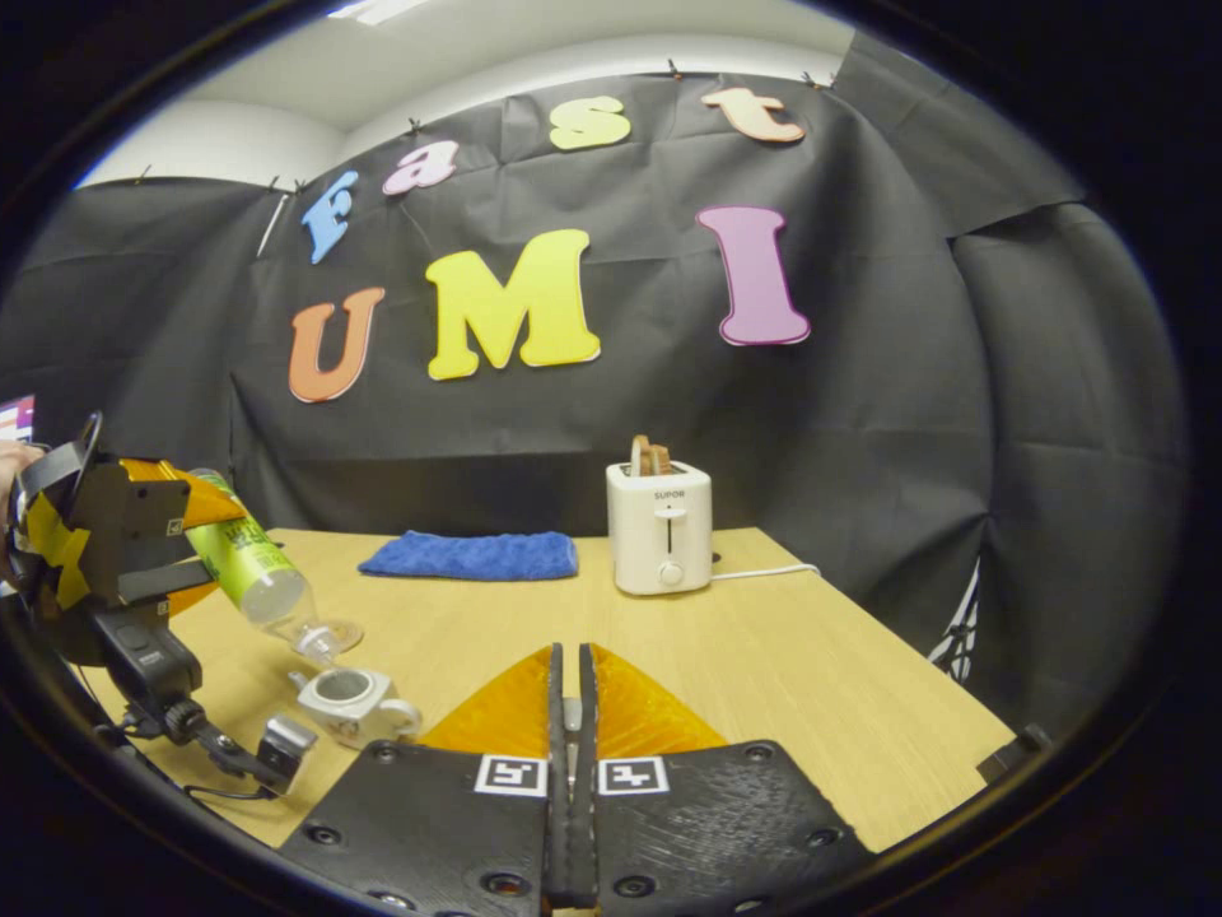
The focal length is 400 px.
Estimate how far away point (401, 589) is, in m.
0.531
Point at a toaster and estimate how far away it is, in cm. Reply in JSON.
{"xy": [660, 507], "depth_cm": 46.8}
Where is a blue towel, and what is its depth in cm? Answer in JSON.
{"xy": [497, 558], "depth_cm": 62.2}
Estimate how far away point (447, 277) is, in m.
0.764
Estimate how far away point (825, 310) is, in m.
0.547
